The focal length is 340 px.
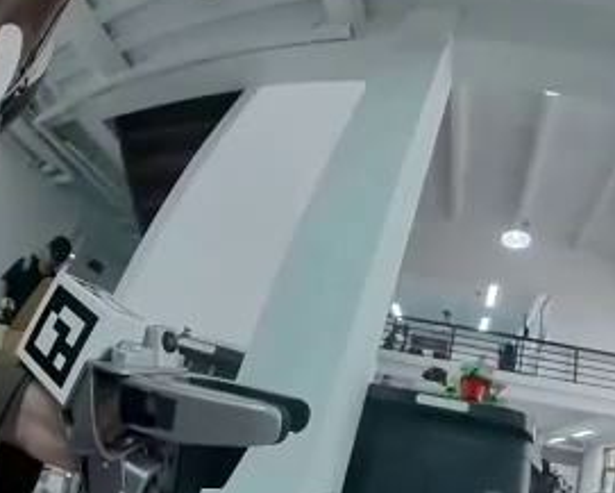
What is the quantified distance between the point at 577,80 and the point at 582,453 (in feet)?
25.76

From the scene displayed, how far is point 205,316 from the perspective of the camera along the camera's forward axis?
3.891 ft

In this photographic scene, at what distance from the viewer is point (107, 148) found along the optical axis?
9.928ft

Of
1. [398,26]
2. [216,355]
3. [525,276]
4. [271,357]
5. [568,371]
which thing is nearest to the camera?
[271,357]

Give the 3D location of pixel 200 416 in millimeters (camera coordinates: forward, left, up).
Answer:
(179, 63, -91)

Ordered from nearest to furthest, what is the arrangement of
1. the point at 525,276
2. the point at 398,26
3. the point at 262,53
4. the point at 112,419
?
the point at 112,419 → the point at 398,26 → the point at 262,53 → the point at 525,276

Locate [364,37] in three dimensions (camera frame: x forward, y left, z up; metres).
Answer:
(1.457, -0.204, 0.926)

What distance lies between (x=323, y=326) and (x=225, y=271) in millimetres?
678

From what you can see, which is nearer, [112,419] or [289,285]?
[112,419]

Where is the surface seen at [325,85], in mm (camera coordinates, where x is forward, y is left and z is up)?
(1751, -65, 817)

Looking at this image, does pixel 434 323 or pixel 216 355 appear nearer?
pixel 216 355

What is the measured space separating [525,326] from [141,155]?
23.245ft

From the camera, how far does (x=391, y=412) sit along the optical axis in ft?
2.49

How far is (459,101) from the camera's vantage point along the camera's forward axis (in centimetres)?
517.0

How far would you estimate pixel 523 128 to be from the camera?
16.276 feet

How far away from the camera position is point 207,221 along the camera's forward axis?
4.643ft

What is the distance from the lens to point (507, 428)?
2.131ft

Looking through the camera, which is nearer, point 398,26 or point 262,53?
point 398,26

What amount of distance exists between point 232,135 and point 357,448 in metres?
1.46

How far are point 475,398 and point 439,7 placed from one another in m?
1.66

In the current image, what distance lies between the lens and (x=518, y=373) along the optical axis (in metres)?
5.45

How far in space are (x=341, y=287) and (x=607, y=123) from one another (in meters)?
5.79

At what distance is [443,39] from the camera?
1.22 m
